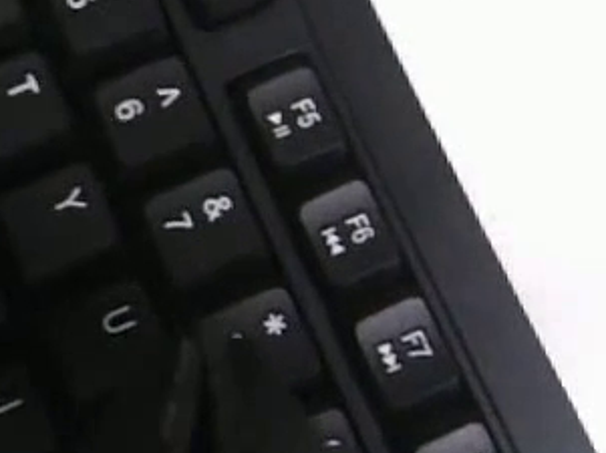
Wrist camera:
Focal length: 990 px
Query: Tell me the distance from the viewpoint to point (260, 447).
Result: 3.5 inches.
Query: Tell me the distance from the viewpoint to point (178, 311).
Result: 5.6 inches.
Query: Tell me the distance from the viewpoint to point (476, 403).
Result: 5.7 inches.
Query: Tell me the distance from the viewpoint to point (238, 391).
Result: 4.0 inches.
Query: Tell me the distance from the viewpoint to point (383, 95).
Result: 6.0 inches.
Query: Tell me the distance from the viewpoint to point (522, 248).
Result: 6.7 inches.
